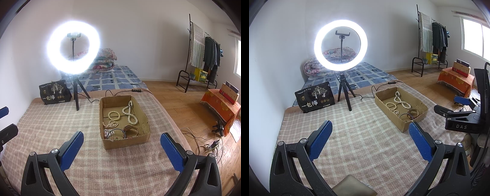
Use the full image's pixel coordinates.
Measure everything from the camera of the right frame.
* **the spot at pixel (334, 109) depth estimate:** 502 millimeters
* **distance from the black tripod at (341, 45) to the black printed bag at (315, 97):** 325 millimeters
* **lens-to-black tripod at (341, 45) distance:** 380 millimeters
* **the black printed bag at (315, 97) depth from viewpoint:** 481 millimeters
